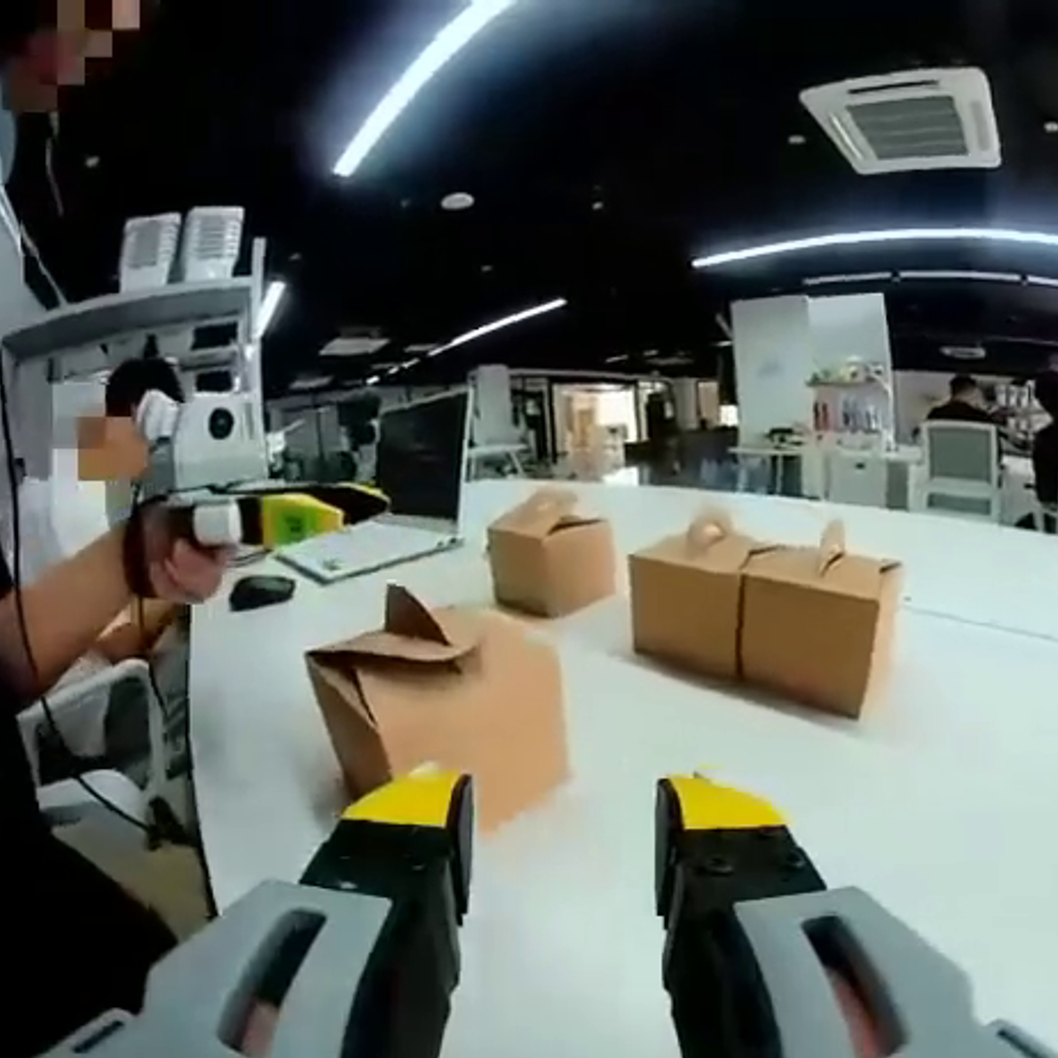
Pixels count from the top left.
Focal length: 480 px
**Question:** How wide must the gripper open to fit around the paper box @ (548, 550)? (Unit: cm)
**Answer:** 12.8

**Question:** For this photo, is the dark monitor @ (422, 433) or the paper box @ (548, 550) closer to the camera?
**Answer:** paper box

